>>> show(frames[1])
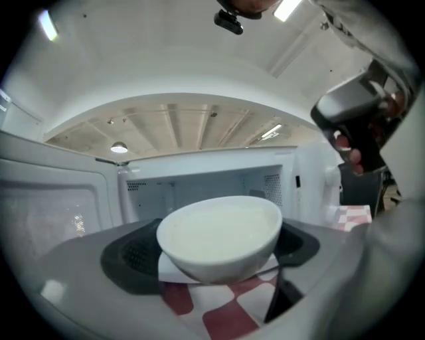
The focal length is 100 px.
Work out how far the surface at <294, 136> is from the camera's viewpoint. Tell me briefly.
Around 388 cm.
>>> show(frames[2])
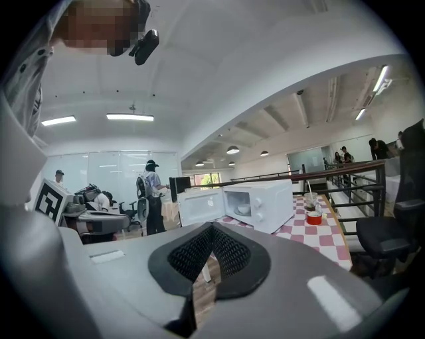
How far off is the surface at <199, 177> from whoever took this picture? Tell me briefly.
About 559 cm.
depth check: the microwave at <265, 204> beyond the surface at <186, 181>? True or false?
false
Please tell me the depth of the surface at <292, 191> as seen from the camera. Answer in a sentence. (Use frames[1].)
The camera is 14 cm from the surface at <292, 191>.
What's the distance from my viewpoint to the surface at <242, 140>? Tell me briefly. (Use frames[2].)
Roughly 585 cm.
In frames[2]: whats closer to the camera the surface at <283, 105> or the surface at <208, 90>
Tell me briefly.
Looks like the surface at <208, 90>.
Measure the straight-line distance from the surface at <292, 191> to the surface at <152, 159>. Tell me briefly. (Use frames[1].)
Looks like 24 cm.
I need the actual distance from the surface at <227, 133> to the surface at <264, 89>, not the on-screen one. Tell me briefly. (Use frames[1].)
Roughly 331 cm in a straight line.
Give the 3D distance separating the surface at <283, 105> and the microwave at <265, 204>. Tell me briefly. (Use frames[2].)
Around 466 cm, point to point.
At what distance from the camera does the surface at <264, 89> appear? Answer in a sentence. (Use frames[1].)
That's 150 cm.
